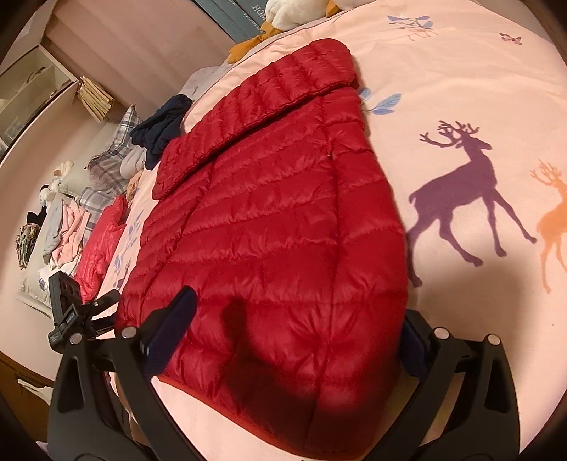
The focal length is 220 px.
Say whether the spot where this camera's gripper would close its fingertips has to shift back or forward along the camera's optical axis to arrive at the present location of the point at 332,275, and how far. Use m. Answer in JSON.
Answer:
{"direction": "back", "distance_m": 0.023}

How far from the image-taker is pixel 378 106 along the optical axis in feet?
0.592

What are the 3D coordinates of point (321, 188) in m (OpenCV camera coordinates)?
(0.026, -0.026, 0.147)

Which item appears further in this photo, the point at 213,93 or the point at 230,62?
the point at 230,62

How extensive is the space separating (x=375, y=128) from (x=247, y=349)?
0.194 m

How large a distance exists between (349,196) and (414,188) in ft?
0.146

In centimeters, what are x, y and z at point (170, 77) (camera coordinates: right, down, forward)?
(-79.4, -104.1, 112.1)

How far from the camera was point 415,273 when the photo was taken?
98 millimetres

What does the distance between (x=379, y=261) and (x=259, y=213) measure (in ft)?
0.323

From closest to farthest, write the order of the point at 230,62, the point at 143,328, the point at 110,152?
the point at 143,328 → the point at 230,62 → the point at 110,152

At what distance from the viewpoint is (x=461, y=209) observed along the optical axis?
0.095m

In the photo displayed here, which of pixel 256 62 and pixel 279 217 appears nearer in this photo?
pixel 279 217

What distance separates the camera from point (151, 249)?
10.59 inches

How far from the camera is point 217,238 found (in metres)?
0.174

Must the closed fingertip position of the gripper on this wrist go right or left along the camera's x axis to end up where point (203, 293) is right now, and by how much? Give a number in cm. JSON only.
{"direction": "left", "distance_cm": 5.8}

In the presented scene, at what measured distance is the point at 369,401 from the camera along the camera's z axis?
0.066 metres

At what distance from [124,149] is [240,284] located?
1.385 metres

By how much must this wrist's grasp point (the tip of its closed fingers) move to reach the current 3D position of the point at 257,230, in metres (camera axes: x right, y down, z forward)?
(-0.020, -0.033, 0.026)

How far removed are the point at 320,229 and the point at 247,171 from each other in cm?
11.6

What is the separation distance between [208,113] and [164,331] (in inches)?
14.86

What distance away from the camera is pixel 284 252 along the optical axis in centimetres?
13.0

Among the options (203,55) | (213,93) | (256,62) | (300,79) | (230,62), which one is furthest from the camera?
(203,55)

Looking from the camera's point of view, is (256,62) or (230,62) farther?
(230,62)

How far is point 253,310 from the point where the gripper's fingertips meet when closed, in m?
0.026

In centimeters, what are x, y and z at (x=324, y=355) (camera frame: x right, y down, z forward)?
(1.8, 5.8, 8.4)

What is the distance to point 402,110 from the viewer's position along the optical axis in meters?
0.160

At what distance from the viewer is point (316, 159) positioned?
0.164 m
